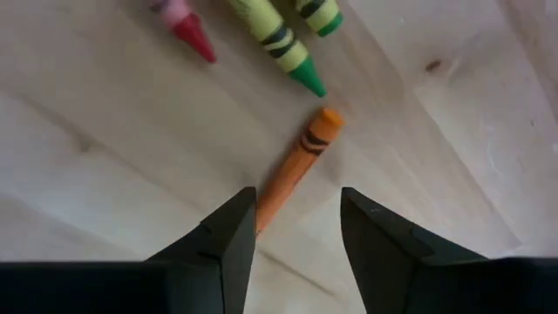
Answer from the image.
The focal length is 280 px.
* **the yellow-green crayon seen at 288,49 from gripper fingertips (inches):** 2.3
